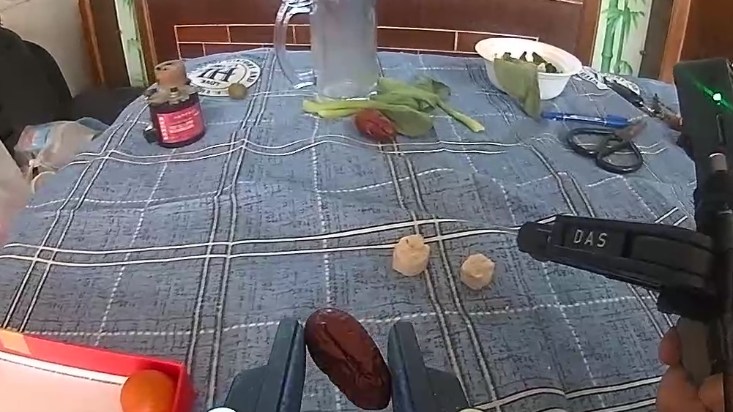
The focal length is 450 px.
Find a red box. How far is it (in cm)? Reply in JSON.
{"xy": [7, 345], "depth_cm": 21.8}
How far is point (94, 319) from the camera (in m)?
0.27
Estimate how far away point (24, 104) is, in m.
0.99
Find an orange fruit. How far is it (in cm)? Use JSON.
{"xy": [148, 399], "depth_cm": 19.7}
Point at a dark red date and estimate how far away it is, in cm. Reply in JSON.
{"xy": [348, 370], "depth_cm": 11.3}
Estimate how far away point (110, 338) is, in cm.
26.0
